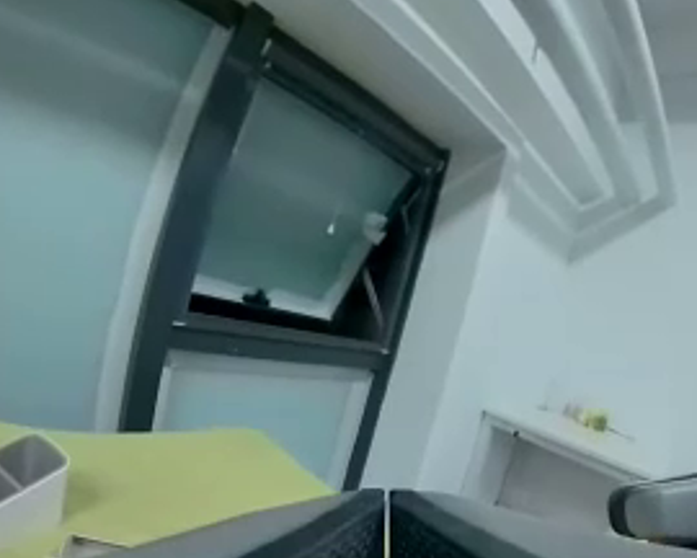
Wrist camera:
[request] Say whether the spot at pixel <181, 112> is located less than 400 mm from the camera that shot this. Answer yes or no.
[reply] No
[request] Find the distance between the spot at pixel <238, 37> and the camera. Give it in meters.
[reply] 0.941 m
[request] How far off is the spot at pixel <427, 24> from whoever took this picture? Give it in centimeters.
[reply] 107.9 cm
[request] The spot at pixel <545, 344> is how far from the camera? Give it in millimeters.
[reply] 1917 mm
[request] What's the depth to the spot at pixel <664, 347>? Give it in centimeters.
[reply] 152.7 cm
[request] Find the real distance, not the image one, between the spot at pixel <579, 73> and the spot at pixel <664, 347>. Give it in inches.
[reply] 53.3 in
